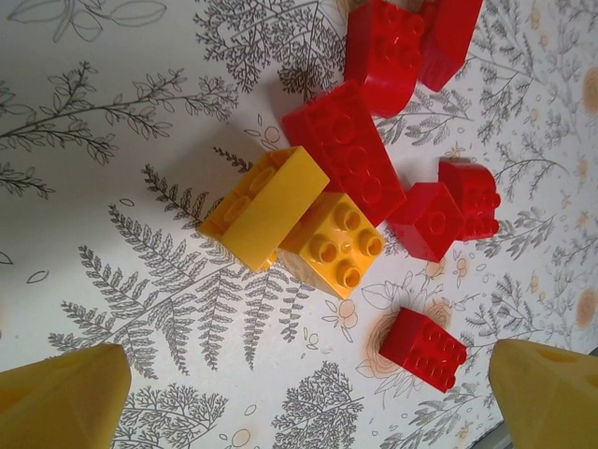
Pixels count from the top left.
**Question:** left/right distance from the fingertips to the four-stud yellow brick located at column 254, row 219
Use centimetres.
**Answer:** left: 1.9 cm

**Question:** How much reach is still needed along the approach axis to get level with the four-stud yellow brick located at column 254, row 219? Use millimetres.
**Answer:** roughly 50 mm

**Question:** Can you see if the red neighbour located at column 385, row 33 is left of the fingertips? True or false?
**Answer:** false

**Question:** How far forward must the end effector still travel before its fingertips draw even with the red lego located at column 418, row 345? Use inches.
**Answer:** roughly 3.3 in

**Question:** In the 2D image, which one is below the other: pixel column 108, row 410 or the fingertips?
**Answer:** pixel column 108, row 410

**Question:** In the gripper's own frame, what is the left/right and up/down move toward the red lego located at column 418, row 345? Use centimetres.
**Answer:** right: 6.3 cm, down: 7.7 cm

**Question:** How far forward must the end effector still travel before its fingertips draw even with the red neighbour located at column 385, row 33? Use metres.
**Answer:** roughly 0.121 m

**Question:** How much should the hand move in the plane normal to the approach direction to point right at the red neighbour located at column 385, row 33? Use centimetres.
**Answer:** right: 3.7 cm, up: 7.9 cm

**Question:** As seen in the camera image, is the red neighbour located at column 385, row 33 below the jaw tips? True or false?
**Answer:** false

